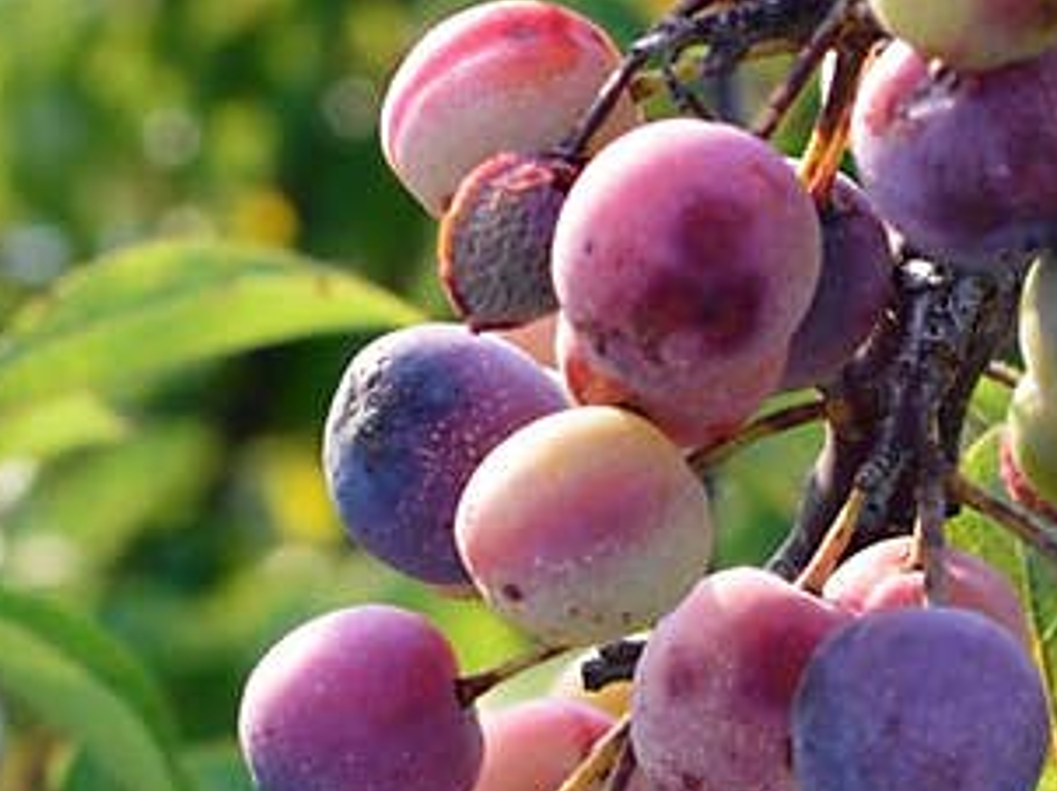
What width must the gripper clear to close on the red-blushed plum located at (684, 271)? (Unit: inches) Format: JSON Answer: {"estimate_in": 0.8}
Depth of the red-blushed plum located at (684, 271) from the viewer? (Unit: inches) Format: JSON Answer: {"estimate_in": 20.3}
